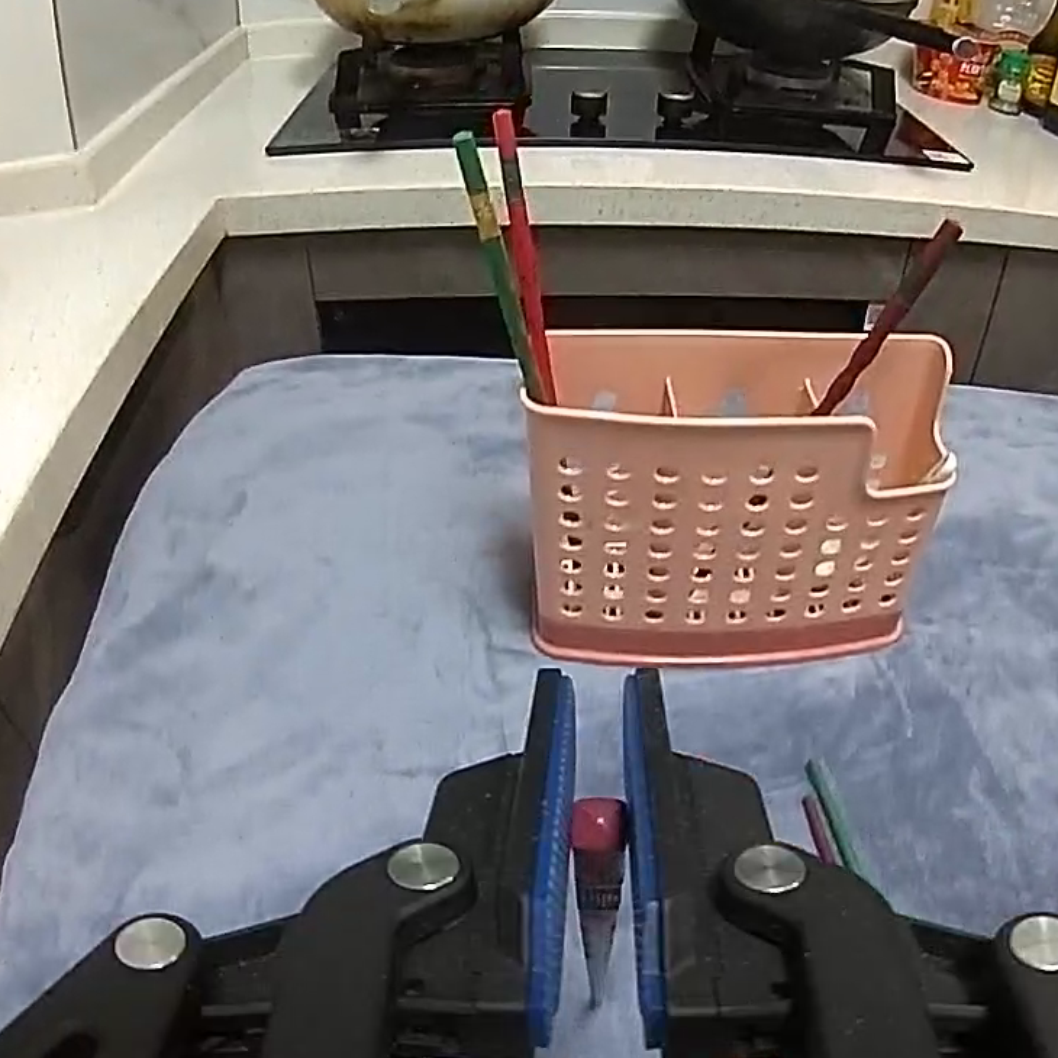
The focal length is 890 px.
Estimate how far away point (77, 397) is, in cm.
48.8
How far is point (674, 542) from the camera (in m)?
0.371
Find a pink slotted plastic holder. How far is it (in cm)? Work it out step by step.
Position in the image: (768, 531)
Opposite edges: (531, 497), (944, 497)
Apparent size = 944 - 531 = 413 px
True size ≈ 17.6 cm
Depth = focal length * true size / apparent size = 890 * 17.6 / 413 = 37.9 cm
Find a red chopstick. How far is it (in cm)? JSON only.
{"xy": [865, 354], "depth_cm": 34.9}
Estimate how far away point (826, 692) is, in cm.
40.2
